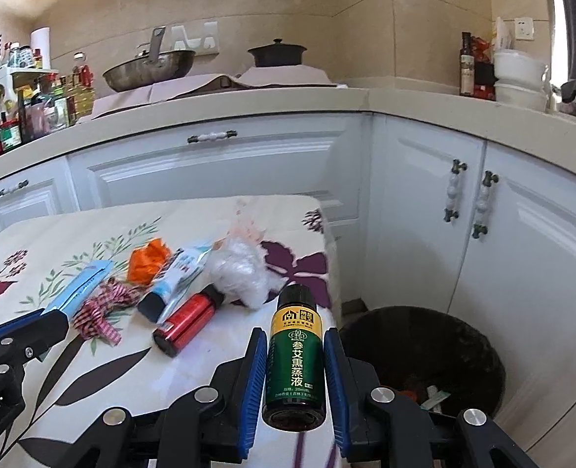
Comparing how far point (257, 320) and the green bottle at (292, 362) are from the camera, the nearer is the green bottle at (292, 362).
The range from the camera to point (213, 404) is 7.0 cm.
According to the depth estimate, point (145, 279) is 26.0 cm from the camera.
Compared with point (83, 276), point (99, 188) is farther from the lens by 51.1 cm.
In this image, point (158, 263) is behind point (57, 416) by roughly 13.7 cm.
